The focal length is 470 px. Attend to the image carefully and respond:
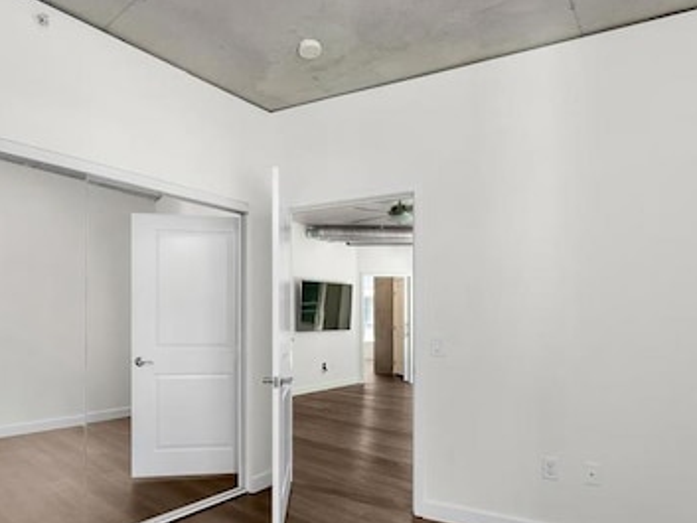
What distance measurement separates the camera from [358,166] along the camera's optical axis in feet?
11.9

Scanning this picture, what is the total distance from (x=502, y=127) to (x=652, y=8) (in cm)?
84

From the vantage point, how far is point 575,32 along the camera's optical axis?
3153 millimetres

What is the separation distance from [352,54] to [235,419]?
8.81 feet

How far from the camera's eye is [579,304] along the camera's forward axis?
3036mm

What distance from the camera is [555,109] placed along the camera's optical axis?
3197mm

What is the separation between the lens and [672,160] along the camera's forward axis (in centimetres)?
296

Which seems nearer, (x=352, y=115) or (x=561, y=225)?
(x=561, y=225)

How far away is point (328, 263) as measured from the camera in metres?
8.86

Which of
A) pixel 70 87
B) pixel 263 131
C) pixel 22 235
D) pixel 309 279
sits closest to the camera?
pixel 70 87

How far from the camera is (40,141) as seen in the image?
2309 mm

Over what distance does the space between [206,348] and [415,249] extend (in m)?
1.75

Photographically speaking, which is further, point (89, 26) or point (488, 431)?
point (488, 431)

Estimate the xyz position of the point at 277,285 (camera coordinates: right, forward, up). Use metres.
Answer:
(-0.46, 2.85, -0.16)

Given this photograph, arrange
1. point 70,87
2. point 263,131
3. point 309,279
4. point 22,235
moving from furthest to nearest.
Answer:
1. point 309,279
2. point 263,131
3. point 22,235
4. point 70,87

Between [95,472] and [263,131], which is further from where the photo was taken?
[263,131]

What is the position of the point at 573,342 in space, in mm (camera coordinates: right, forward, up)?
(1267, 3018, -504)

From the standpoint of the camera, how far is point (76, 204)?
11.0 ft

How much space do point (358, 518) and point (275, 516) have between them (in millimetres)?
806

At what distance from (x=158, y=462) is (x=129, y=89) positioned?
8.87ft

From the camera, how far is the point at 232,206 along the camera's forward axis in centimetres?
351

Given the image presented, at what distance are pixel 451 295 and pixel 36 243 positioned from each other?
302cm

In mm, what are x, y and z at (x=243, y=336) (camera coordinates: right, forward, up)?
(-836, 3531, -593)
